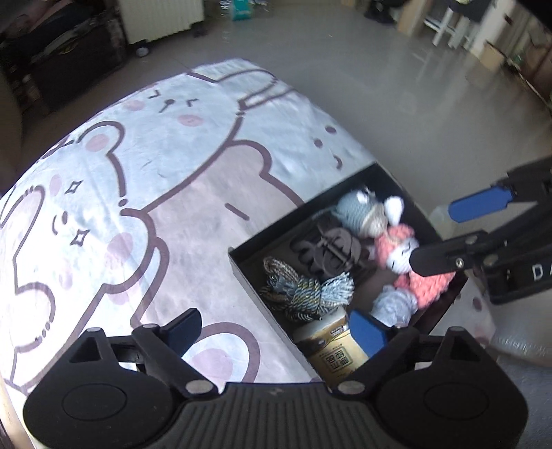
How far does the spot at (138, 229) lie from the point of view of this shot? The camera is separated from the spot at (138, 229) by 29.0 cm.
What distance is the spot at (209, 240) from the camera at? The distance from the camera to the spot at (209, 240) is 29.2 cm.
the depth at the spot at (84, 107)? In this image, the depth of the spot at (84, 107) is roughly 62.2 cm.
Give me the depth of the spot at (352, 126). The spot at (352, 126) appears at a camera distance of 62.7 cm.
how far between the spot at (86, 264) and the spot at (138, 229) The distance of the spot at (86, 264) from the spot at (138, 229) is about 8.8 cm.
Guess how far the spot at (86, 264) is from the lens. From the viewpoint of this photo, the spot at (86, 264) is 26.9 cm away.
